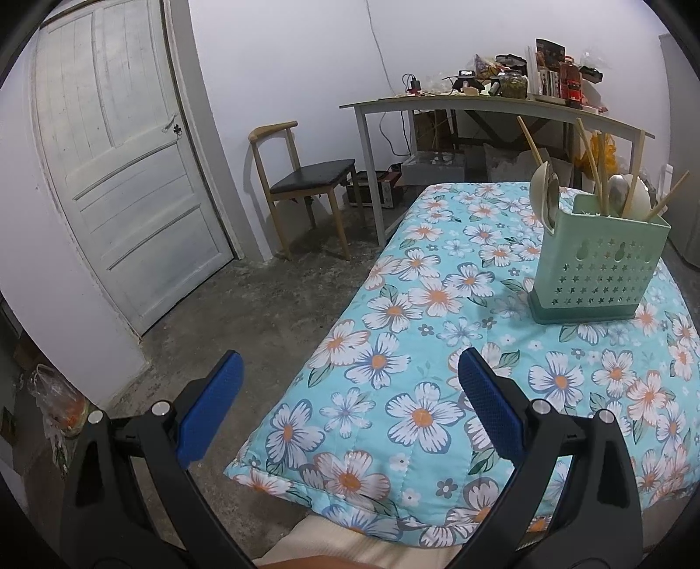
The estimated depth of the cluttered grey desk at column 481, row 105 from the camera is 68.9 centimetres.
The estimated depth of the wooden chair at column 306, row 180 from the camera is 119.7 centimetres.
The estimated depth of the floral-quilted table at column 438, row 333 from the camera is 28.4 centimetres.
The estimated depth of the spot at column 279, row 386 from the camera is 82.8 centimetres.
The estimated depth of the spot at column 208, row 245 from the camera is 142.1 centimetres.
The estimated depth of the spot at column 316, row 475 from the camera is 19.7 centimetres.
